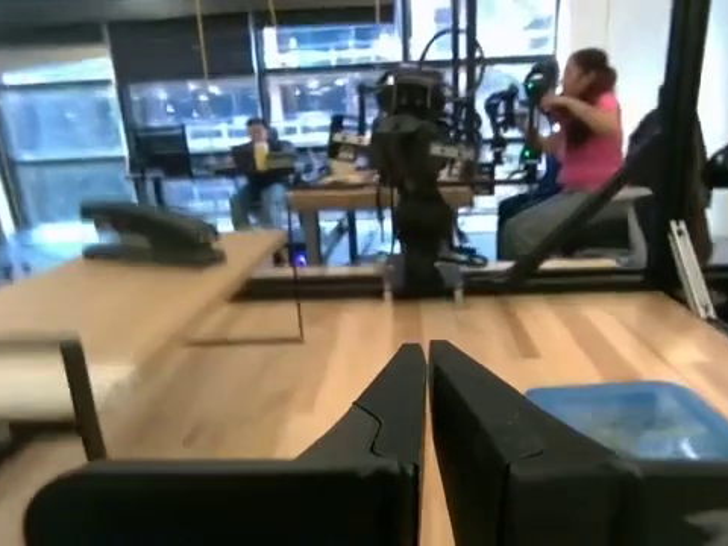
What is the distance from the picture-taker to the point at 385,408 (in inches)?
2.85

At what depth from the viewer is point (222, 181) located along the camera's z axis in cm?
417.6

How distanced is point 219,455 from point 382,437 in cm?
39.9

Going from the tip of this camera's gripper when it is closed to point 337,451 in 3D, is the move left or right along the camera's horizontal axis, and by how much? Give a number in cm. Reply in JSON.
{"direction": "left", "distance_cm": 1.7}

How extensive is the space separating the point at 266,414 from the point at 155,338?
21.1cm

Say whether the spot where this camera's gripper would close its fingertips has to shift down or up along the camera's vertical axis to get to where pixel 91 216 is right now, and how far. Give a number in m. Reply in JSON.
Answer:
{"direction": "up", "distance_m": 0.075}

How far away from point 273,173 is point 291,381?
372.5 centimetres

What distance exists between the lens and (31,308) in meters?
0.358

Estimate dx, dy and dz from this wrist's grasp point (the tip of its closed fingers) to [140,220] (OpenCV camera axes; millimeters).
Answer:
(-216, -68, 342)

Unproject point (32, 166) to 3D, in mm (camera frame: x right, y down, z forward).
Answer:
(-2809, -906, 4221)

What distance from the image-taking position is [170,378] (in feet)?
1.829

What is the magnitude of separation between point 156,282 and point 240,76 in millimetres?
4004

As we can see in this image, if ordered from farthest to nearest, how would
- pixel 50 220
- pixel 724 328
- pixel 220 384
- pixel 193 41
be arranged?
pixel 50 220
pixel 193 41
pixel 724 328
pixel 220 384

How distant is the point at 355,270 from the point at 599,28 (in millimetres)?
4033

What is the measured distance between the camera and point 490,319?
670 mm

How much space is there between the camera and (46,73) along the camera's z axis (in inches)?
160.59

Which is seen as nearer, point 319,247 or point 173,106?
point 319,247

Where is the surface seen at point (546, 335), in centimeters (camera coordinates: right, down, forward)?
(23.0, 7.9, 61.0)

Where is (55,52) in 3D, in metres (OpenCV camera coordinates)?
(-2.508, -1.794, 4.047)

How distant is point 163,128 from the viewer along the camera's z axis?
13.564 ft

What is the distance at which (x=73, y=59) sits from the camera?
405.4cm

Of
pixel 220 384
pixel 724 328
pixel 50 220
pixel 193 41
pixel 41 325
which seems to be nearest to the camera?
pixel 41 325

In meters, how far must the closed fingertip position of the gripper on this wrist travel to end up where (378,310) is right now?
0.619

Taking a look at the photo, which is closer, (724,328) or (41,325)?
(41,325)

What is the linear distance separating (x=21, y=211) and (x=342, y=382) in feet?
15.861

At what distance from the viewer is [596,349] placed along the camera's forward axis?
56.4 cm

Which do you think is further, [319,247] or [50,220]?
[50,220]
